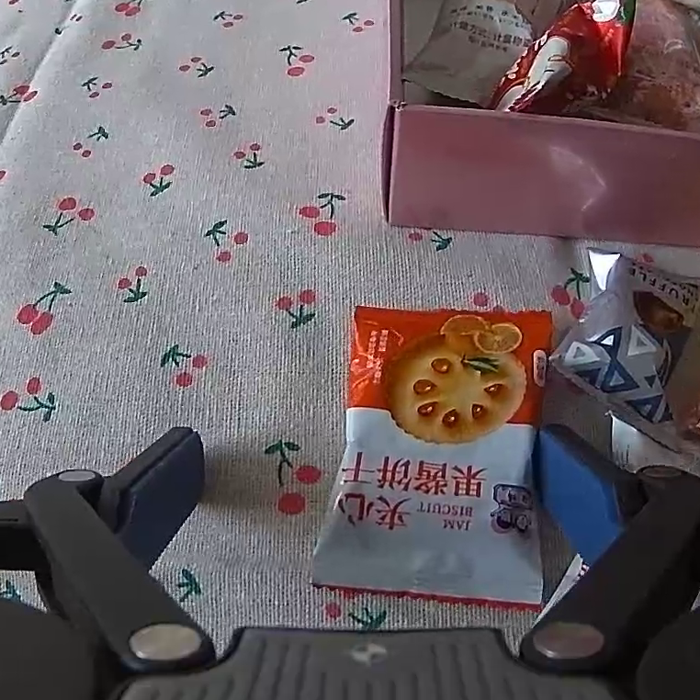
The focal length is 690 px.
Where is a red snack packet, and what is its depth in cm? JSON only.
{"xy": [572, 66], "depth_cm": 17.0}
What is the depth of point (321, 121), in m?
0.224
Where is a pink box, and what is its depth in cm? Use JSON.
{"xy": [460, 165], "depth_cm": 17.4}
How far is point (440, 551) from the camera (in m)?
0.135
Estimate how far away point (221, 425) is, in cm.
16.2
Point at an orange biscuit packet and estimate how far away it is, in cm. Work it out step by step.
Position in the image: (434, 485)
Edges: (345, 451), (531, 458)
Size in the image = √((531 - 345)² + (458 - 451)²) = 186 px
True size ≈ 3.9 cm
Distance = focal length · true size / size in the image = 690 · 3.9 / 186 = 14.5 cm
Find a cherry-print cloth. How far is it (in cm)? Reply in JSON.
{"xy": [37, 216], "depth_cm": 20.0}
